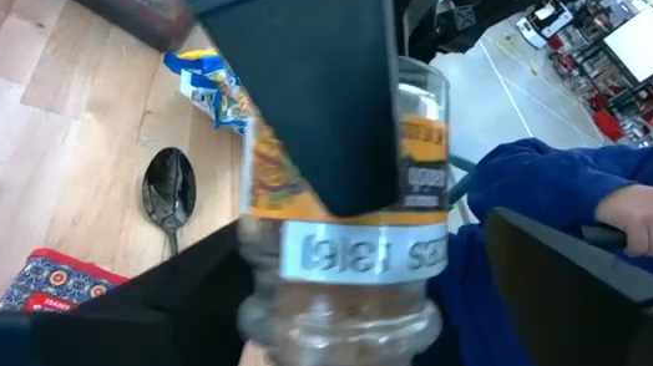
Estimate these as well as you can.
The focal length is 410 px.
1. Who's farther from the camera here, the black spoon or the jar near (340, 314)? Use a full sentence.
Out of the black spoon and the jar near (340, 314), the one further from the camera is the black spoon.
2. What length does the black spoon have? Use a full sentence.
Measured end to end, the black spoon is approximately 7.7 cm.
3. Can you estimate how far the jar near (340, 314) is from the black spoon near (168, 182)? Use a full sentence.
From the black spoon near (168, 182) to the jar near (340, 314) it is 30.0 cm.
